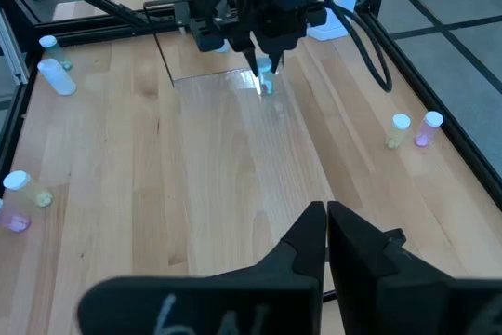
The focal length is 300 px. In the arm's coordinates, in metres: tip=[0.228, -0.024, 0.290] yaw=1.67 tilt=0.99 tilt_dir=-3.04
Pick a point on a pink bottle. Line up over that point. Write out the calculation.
Pink bottle: at (433, 119)
Going straight down, the gripper lands at: (304, 331)
Offset right in the image ≈ 0.205 m
Offset up in the image ≈ 0.283 m
Image right, in the arm's axes = (cos(yaw), sin(yaw)) = (cos(1.67), sin(1.67)) = (-0.099, 0.995)
Image up, in the arm's axes = (-sin(yaw), cos(yaw)) = (-0.995, -0.099)
Move = offset right * image right + offset up * image up = 0.205 * (-0.099, 0.995) + 0.283 * (-0.995, -0.099) = (-0.302, 0.176) m
Target = tip + move = (0.228, -0.024) + (-0.302, 0.176) = (-0.074, 0.152) m
Distance to move = sqrt((-0.302)^2 + 0.176^2) = 0.350 m
Already lined up (within 0.02 m)? 0.350 >= 0.02, so no
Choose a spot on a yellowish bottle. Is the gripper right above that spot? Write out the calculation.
Yellowish bottle: at (400, 121)
Going straight down, the gripper lands at: (304, 331)
Offset right in the image ≈ 0.151 m
Offset up in the image ≈ 0.277 m
Image right, in the arm's axes = (cos(yaw), sin(yaw)) = (cos(1.67), sin(1.67)) = (-0.099, 0.995)
Image up, in the arm's axes = (-sin(yaw), cos(yaw)) = (-0.995, -0.099)
Move = offset right * image right + offset up * image up = 0.151 * (-0.099, 0.995) + 0.277 * (-0.995, -0.099) = (-0.291, 0.123) m
Target = tip + move = (0.228, -0.024) + (-0.291, 0.123) = (-0.063, 0.099) m
Distance to move = sqrt((-0.291)^2 + 0.123^2) = 0.316 m
Lined up (within 0.02 m)? 0.316 >= 0.02, so no
